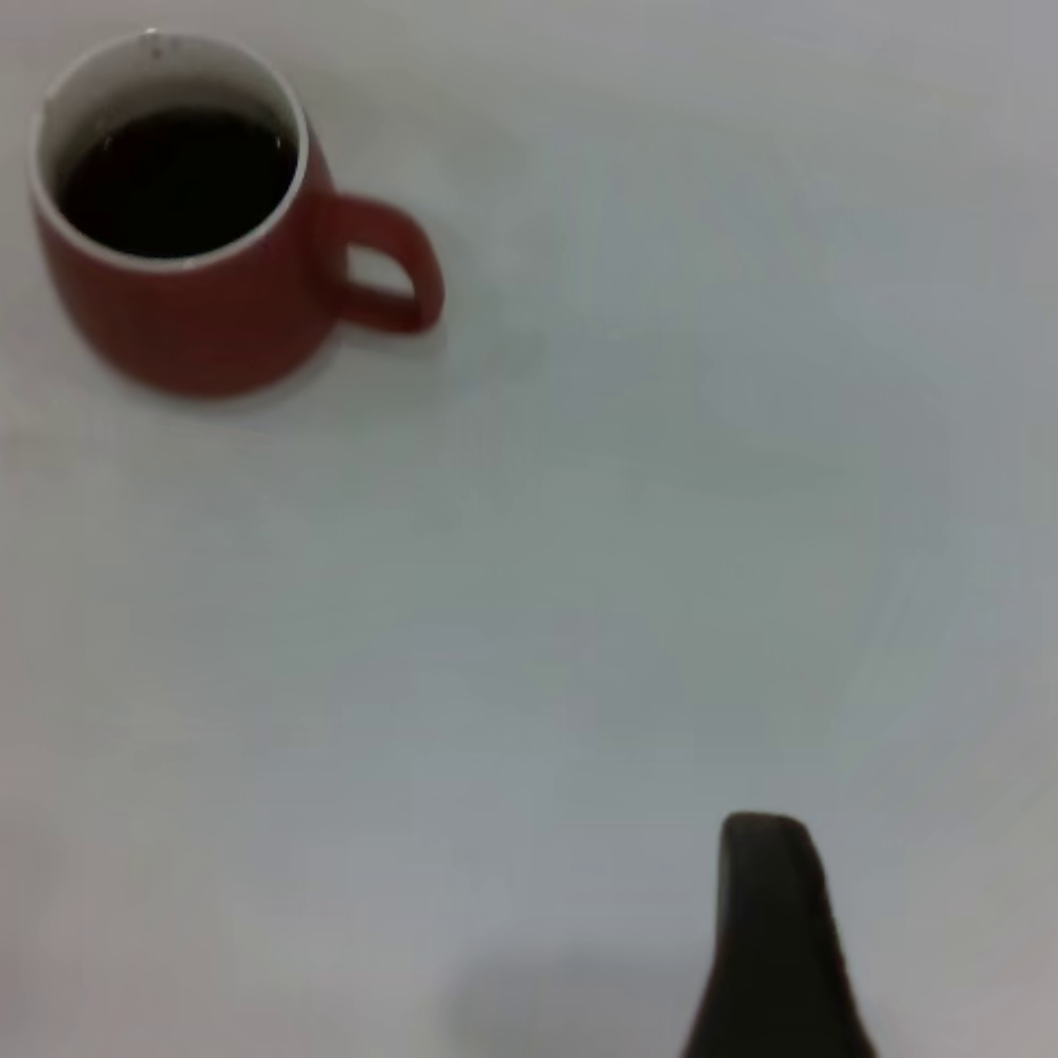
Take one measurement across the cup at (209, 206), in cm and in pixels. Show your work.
True size ≈ 8.8 cm
Edge pixels: (46, 264), (325, 166)
Apparent size = √((325 − 46)² + (264 − 166)²) = 296 px
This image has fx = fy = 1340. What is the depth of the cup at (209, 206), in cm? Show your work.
Depth = focal length × true size ÷ apparent size = 1340 × 8.8 ÷ 296 = 39.8 cm
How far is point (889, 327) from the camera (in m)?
0.49
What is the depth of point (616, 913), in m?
0.41
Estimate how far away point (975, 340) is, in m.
0.49
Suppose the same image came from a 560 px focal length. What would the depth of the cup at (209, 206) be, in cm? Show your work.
Depth = focal length × true size ÷ apparent size = 560 × 8.8 ÷ 296 = 16.6 cm
